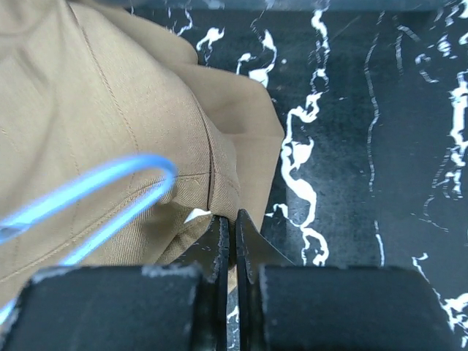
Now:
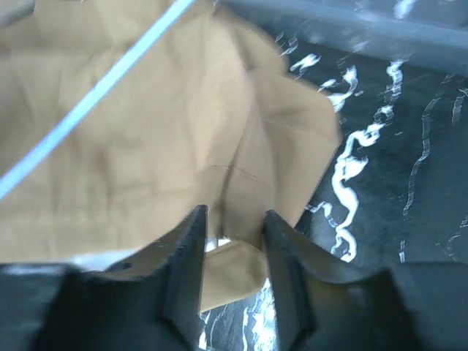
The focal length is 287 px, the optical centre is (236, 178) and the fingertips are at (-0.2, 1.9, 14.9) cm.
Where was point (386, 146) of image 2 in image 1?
[333, 116]
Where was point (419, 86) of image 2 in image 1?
[351, 34]
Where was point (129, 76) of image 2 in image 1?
out of view
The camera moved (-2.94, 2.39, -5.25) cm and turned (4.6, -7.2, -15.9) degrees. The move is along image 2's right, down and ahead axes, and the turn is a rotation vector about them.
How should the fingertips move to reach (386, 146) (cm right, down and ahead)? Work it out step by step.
In image 1: (333, 116)
Lens distortion: small
Without the rotation = (333, 116) rotated by (-4.6, 7.2, 15.9) degrees = (384, 172)
Parallax in y = 172 - 146 = 26 px
Pixels from centre = 172 - 178 = -6 px
Depth = (focal length · move down - pixels from centre · move ahead) / parallax = (287 · 2.39 - (-6) · (-5.25)) / 26 = (685.93 - 31.5) / 26 = 654.43 / 26 = 25.2 cm
Right of the camera = (x - centre x) · depth / focal length = (386 - 236) · 25.2 / 287 = 13.2 cm
Down from the camera = (y - centre y) · depth / focal length = (146 - 178) · 25.2 / 287 = -2.8 cm
From the fingertips = (right, down, depth) - fingertips = (13.2, -2.8, 25.2) - (-0.2, 1.9, 14.9) = (13.4, -4.7, 10.3) cm
Would the fingertips close on that exact spot? no
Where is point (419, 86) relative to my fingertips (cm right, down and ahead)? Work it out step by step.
In image 1: (351, 34)
Lens distortion: small
Without the rotation = (351, 34) rotated by (-4.6, 7.2, 15.9) degrees = (424, 96)
Parallax in y = 96 - 86 = 10 px
Pixels from centre = 96 - 178 = -82 px
Depth = (focal length · move down - pixels from centre · move ahead) / parallax = (287 · 2.39 - (-82) · (-5.25)) / 10 = (685.93 - 430.5) / 10 = 255.43 / 10 = 25.5 cm
Right of the camera ≈ 16.4 cm
Down from the camera ≈ -8.3 cm
From the fingertips = (right, down, depth) - fingertips = (16.4, -8.3, 25.5) - (-0.2, 1.9, 14.9) = (16.6, -10.2, 10.6) cm
Would the fingertips close on that exact spot? no
